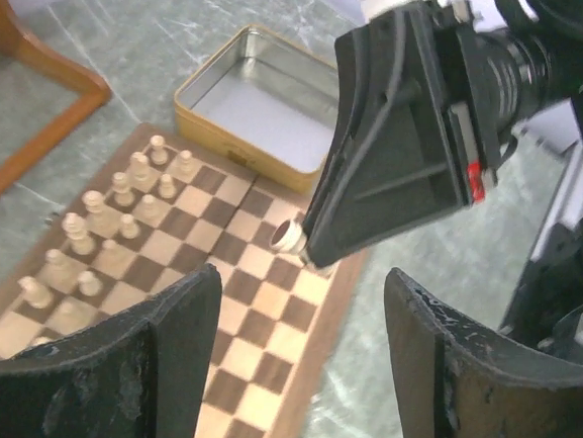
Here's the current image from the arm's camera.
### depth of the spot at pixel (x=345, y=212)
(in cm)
20.4 cm.

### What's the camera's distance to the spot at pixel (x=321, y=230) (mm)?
201 mm.

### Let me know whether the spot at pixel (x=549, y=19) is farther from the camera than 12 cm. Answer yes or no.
Yes.

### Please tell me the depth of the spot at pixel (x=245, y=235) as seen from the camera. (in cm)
45.5 cm.

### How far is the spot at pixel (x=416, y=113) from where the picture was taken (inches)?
8.2 in.

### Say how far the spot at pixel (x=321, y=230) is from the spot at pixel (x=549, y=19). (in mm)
160 mm.

